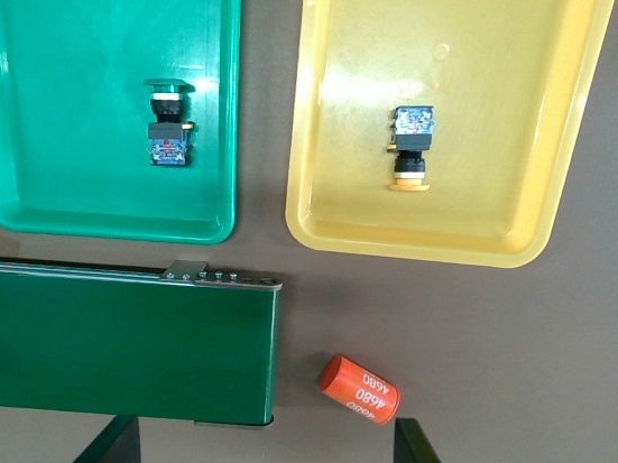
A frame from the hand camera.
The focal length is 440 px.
1. The yellow tray at 503,67 is where the green tray at 56,70 has to end up. Which way does it move, left or right?
right
2. down or up in the image to keep the gripper away from the green tray at 56,70?
down
3. After the gripper moves 0.16 metres in its pointing direction, are the fingertips beyond the point level with the yellow tray at 503,67?
No.
